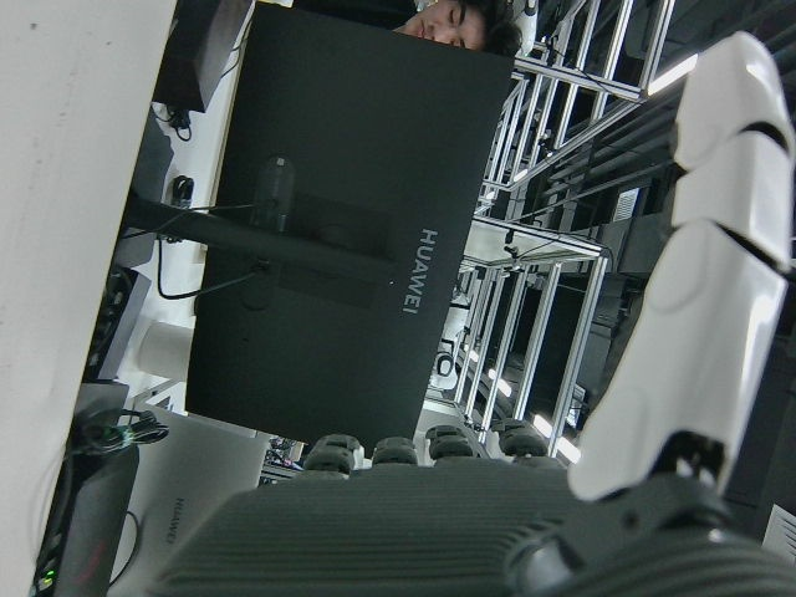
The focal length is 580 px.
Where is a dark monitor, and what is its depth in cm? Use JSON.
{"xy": [379, 118], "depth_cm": 68.2}
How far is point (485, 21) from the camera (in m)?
1.191
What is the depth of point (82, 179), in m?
0.445
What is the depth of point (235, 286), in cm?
73.2
